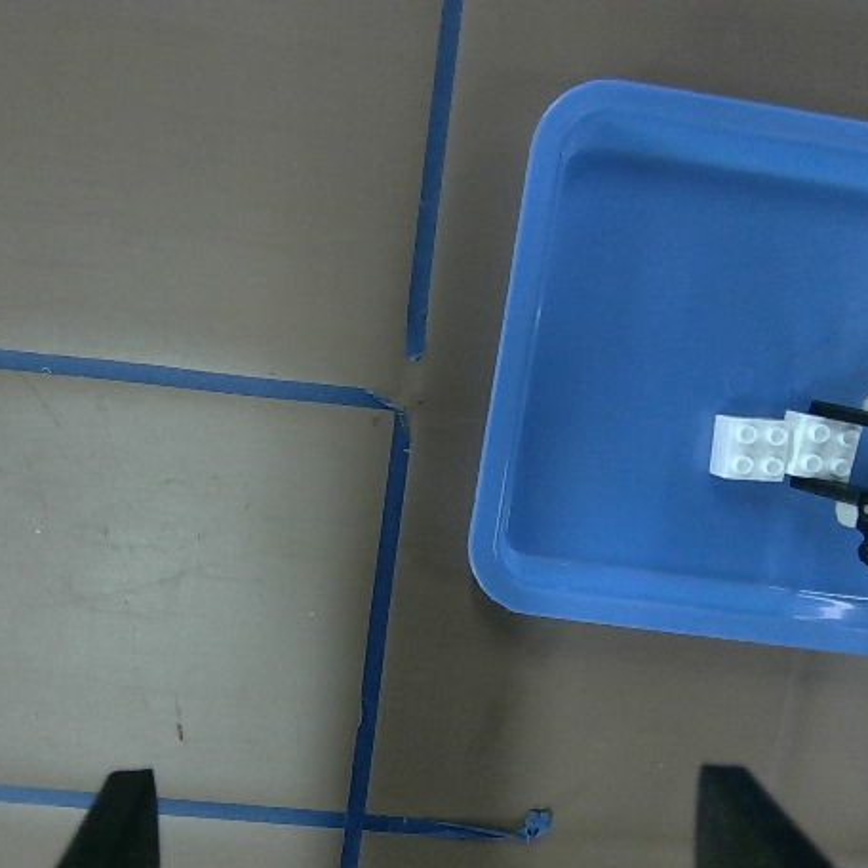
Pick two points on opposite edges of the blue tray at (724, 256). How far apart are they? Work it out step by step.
Actual size ≈ 26.5 cm
Edge pixels: (713, 635), (779, 110)
Size in pixels = √((779 - 713)² + (635 - 110)²) = 529 px
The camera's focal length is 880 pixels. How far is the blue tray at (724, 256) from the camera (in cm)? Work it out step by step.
Depth = focal length · actual size / size in pixels = 880 · 26.5 / 529 = 44.1 cm
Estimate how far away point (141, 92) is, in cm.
44.3
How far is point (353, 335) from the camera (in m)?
0.466
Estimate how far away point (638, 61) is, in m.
0.451
